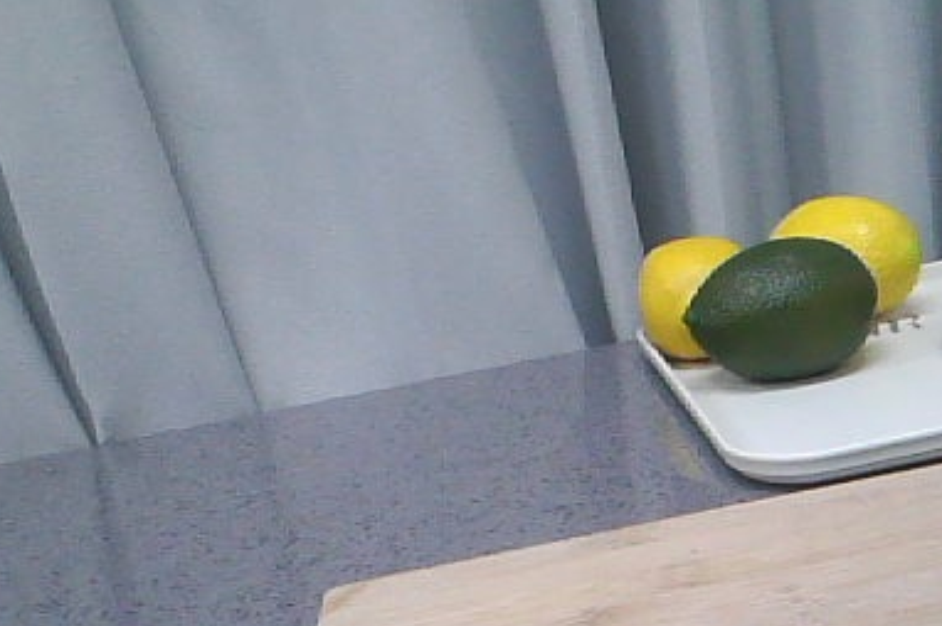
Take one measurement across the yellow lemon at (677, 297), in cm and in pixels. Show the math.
Real span ≈ 5.9 cm
Edge pixels: (661, 350), (697, 237)
Span in the image = sqrt((697 - 661)^2 + (350 - 237)^2) = 119 px
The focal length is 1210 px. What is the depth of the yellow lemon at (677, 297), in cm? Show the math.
Distance from the camera = focal length * real span / span in the image = 1210 * 5.9 / 119 = 60.0 cm
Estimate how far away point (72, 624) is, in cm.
43.6
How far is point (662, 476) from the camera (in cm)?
47.6
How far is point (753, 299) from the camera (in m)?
0.528
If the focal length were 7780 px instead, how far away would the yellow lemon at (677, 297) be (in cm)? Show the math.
Distance from the camera = focal length * real span / span in the image = 7780 * 5.9 / 119 = 385.7 cm
